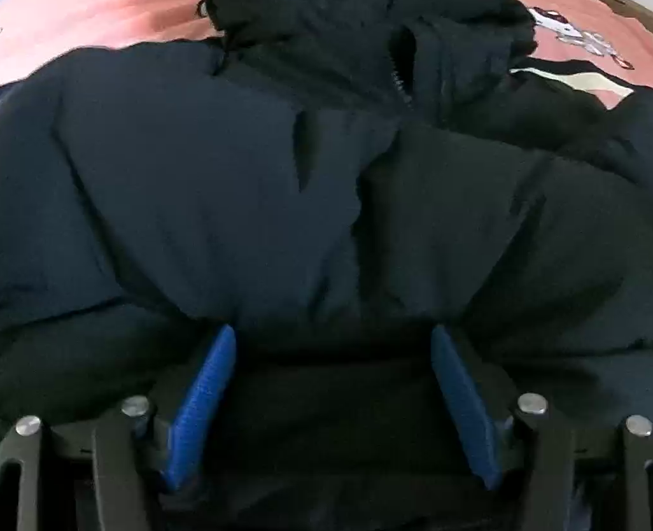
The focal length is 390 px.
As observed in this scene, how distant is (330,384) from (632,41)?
3.233ft

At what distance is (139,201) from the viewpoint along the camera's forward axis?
0.111m

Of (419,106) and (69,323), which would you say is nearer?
(69,323)

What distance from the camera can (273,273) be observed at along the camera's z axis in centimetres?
11.5

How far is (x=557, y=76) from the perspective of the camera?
39.2cm

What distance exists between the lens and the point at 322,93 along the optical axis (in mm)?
212

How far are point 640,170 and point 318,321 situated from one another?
19.9 cm

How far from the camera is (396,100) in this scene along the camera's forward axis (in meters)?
0.229

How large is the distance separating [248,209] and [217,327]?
0.037 meters

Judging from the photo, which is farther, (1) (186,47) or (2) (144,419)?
(1) (186,47)

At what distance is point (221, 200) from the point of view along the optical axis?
11.6 centimetres

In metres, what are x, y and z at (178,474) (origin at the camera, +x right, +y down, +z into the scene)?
(-0.029, 0.042, 0.066)

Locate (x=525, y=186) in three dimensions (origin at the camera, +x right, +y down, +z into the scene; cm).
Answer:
(7.0, -2.7, 12.3)

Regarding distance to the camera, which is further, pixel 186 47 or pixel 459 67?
pixel 459 67

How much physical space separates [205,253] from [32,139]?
0.079 metres

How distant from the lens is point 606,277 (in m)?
0.108

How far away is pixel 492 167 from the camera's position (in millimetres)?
128
